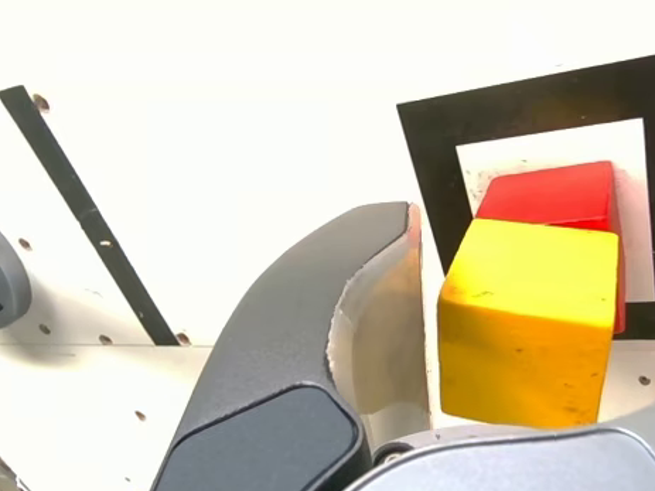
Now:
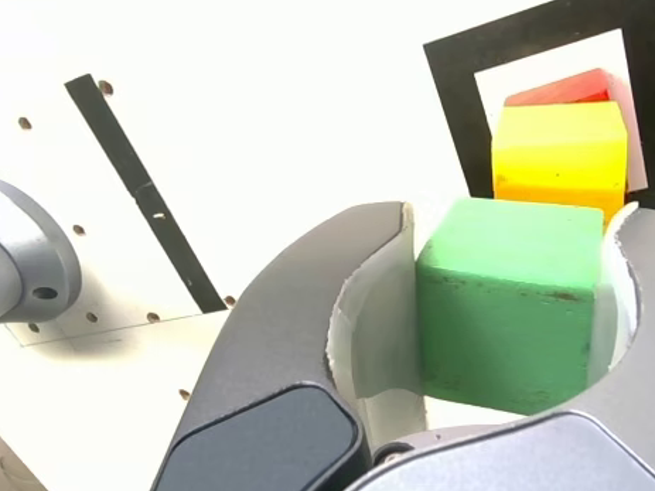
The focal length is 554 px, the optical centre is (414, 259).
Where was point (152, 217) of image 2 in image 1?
[98, 243]
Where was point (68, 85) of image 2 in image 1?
[1, 94]
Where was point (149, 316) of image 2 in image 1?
[101, 338]
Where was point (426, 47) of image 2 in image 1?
[400, 107]
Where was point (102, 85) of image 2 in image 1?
[37, 100]
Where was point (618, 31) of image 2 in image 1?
[638, 121]
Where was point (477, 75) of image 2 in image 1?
[459, 149]
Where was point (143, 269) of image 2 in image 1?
[93, 292]
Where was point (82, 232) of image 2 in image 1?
[28, 247]
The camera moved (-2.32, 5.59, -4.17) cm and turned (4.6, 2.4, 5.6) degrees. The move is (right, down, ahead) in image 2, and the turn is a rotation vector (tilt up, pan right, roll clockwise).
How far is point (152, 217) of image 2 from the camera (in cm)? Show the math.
In image 1: (98, 243)
Lens distortion: small
Without the rotation = (98, 243) rotated by (-4.6, -2.4, -5.6) degrees = (68, 321)
Shift in y = 321 - 217 = 104 px
Pixels from centre = 321 - 259 = 62 px
Depth = (focal length · move down - pixels from centre · move ahead) / shift = (554 · 5.59 - 62 · (-4.17)) / 104 = (3096.86 - (-258.54)) / 104 = 3355.4 / 104 = 32.3 cm
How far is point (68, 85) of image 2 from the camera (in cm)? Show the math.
In image 1: (1, 94)
Lens distortion: small
Without the rotation = (1, 94) rotated by (-4.6, -2.4, -5.6) degrees = (-41, 179)
Shift in x = -41 - 68 = -109 px
Pixels from centre = -41 - 414 = -455 px
Depth = (focal length · move right - pixels from centre · move ahead) / shift = (554 · (-2.32) - (-455) · (-4.17)) / (-109) = (-1285.28 - 1897.35) / (-109) = -3182.63 / (-109) = 29.2 cm
